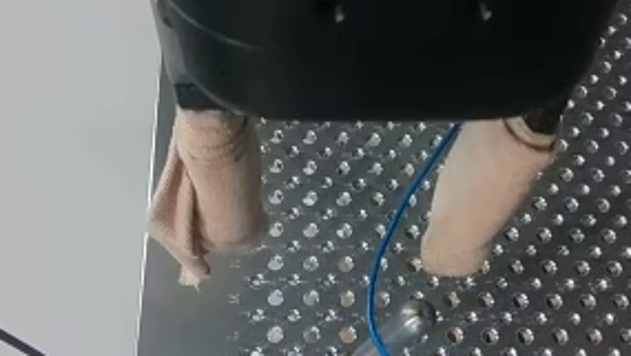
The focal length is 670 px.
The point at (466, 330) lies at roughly 37.5 centimeters from the camera.
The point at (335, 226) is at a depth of 39.1 centimeters.
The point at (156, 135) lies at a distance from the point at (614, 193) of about 28.5 centimeters.
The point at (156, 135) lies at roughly 40.2 centimeters from the camera.
